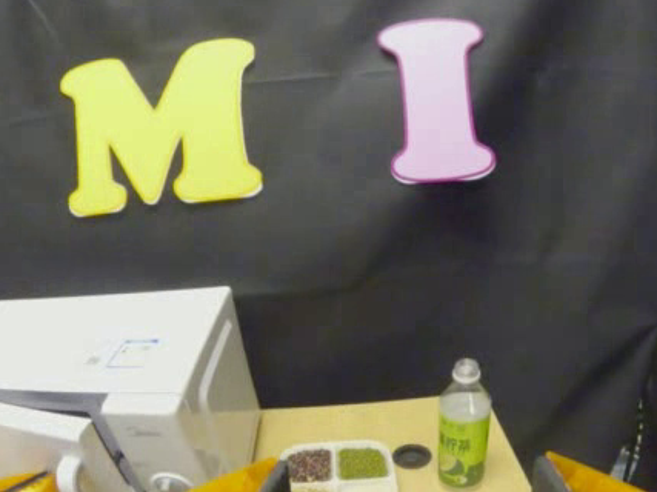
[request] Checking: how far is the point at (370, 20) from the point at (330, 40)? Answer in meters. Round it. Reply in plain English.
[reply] ~0.07 m
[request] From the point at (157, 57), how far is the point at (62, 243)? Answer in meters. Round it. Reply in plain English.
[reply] Around 0.41 m.
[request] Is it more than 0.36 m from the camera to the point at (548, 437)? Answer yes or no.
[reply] yes
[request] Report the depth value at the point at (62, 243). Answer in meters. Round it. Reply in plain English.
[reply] About 0.82 m from the camera.
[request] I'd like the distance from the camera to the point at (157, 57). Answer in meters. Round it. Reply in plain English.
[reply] About 0.75 m.
